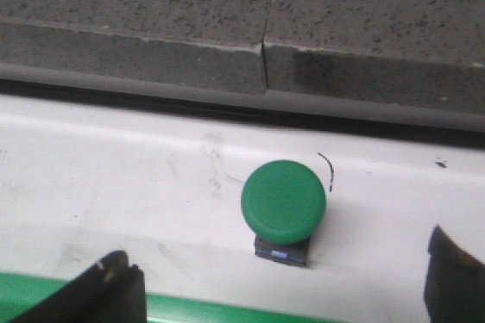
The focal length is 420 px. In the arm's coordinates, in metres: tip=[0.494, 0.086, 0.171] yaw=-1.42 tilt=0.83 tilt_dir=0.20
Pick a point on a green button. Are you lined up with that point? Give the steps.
Green button: pixel (283, 202)
Spot straight below the gripper: (295, 321)
Offset right in the picture ≈ -0.002 m
Offset up in the picture ≈ 0.044 m
Picture right, in the arm's axes = (cos(yaw), sin(yaw)) = (cos(-1.42), sin(-1.42)) = (0.150, -0.989)
Picture up, in the arm's axes = (-sin(yaw), cos(yaw)) = (0.989, 0.150)
Move = offset right × picture right + offset up × picture up = -0.002 × (0.150, -0.989) + 0.044 × (0.989, 0.150) = (0.043, 0.009) m
New position = tip + move = (0.494, 0.086) + (0.043, 0.009) = (0.537, 0.095) m
Distance to move = √(0.043² + 0.009²) = 0.044 m
Lined up (within 0.02 m)? 0.044 ≥ 0.02, so no
